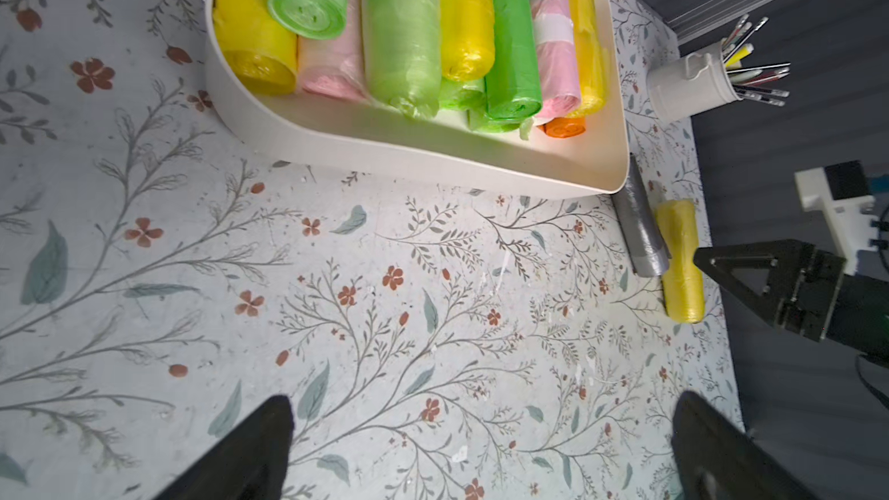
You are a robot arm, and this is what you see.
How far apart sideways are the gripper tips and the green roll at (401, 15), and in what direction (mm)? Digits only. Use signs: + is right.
-45
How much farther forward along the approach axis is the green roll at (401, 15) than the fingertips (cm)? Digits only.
18.3
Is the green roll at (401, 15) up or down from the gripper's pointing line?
up
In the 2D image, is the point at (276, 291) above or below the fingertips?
above
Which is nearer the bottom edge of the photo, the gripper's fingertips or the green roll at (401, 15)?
the gripper's fingertips
